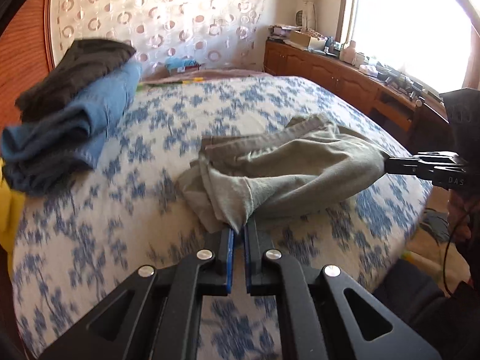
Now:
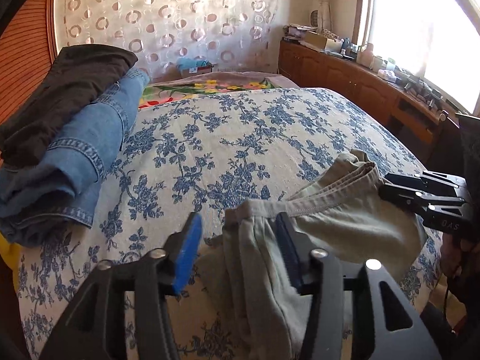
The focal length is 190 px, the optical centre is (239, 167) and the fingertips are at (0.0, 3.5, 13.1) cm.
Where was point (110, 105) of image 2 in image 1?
[117, 79]
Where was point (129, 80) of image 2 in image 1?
[130, 66]
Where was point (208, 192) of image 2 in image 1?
[190, 143]
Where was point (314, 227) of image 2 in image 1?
[271, 159]
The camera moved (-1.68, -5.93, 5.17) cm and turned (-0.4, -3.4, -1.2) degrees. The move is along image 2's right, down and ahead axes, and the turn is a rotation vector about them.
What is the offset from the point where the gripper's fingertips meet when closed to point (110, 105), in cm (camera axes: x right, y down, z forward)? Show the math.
Same point in image 1: (117, 79)
Lens distortion: too large to triangulate
Estimated depth ≈ 15.5 cm
Right of the camera ≈ -13.4 cm
Down from the camera ≈ -6.4 cm
From the fingertips = (right, down, depth) - fingertips = (-13.4, -6.4, 15.5) - (0.0, 3.5, 13.1) = (-13.4, -9.9, 2.4) cm
Is that point where the fingertips would close? no
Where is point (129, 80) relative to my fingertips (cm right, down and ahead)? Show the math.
Same point in image 1: (130, 66)
Lens distortion: too large to triangulate
Estimated depth ≈ 21.1 cm
Right of the camera ≈ -15.5 cm
Down from the camera ≈ -12.2 cm
From the fingertips = (right, down, depth) - fingertips = (-15.5, -12.2, 21.1) - (0.0, 3.5, 13.1) = (-15.5, -15.7, 8.0) cm
Is that point where the fingertips would close? no
